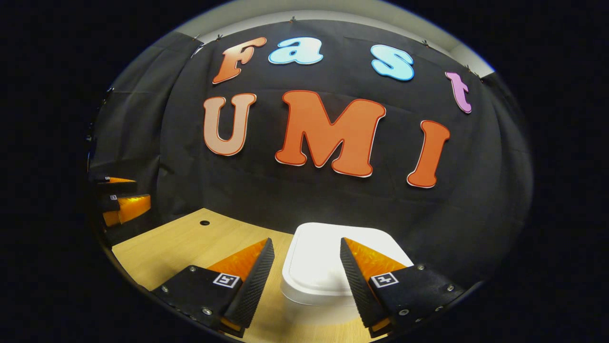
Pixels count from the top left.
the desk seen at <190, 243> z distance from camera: 423mm
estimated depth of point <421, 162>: 441mm
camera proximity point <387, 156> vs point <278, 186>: point <387, 156>
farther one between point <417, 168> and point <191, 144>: point <191, 144>
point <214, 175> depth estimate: 653mm
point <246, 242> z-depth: 558mm
